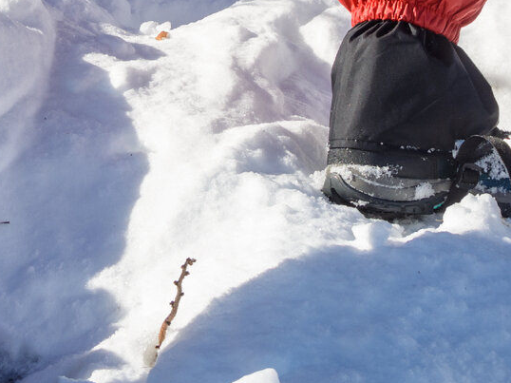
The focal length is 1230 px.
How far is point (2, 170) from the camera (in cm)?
140.1
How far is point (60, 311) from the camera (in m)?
1.26
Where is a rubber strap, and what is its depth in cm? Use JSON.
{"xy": [473, 173], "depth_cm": 130.8}
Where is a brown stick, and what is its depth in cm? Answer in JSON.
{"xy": [174, 301], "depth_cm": 111.7}
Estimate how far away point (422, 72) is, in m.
1.31
